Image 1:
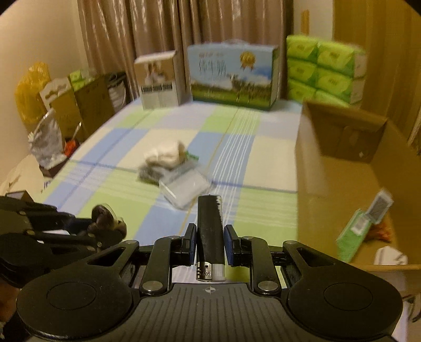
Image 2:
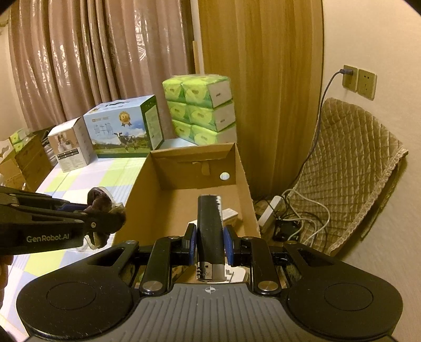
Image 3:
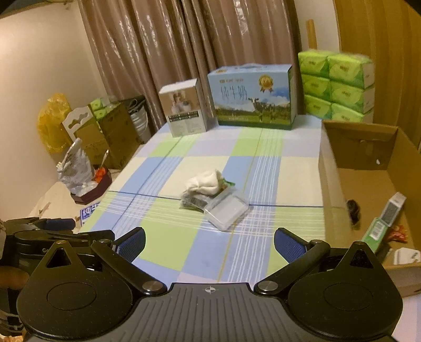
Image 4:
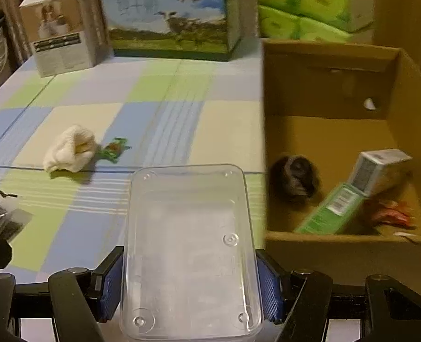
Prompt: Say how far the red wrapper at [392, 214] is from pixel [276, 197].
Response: I get 6 inches.

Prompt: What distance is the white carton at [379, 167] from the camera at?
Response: I'd estimate 13 inches.

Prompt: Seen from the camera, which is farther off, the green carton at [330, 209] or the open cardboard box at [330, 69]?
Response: The open cardboard box, by depth.

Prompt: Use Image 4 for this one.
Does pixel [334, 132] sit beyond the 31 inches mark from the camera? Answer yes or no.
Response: No

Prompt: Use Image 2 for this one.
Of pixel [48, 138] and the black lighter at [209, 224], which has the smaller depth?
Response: The black lighter at [209, 224] is in front.

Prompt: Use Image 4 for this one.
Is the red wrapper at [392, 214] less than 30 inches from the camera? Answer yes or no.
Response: Yes

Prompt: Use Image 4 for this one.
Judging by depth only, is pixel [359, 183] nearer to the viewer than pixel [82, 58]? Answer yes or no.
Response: Yes

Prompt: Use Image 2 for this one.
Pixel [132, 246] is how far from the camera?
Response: Around 3 inches.

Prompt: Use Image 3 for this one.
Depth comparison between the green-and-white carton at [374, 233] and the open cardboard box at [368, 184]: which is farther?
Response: The open cardboard box is more distant.

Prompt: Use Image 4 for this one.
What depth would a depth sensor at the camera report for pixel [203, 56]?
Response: Maybe 28 inches.

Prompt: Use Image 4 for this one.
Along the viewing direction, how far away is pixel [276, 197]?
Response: It's about 17 inches away.

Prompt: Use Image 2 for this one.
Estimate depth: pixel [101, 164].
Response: Estimated at 28 inches.

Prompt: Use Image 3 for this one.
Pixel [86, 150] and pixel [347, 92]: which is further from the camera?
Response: Probably pixel [86, 150].

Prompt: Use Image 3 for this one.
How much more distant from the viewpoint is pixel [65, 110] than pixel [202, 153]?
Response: Around 24 inches, I think.

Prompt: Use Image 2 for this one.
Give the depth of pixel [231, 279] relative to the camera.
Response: Looks like 12 inches.

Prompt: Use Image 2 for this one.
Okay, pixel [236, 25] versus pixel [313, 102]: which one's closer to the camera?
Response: Pixel [236, 25] is closer.

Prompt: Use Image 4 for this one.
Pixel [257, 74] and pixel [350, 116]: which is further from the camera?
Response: Pixel [257, 74] is the more distant one.

